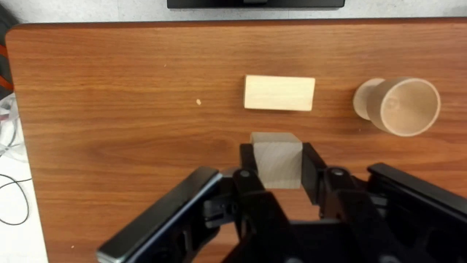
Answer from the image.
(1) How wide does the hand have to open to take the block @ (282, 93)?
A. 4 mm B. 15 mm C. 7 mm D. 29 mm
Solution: D. 29 mm
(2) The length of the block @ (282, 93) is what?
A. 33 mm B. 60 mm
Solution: B. 60 mm
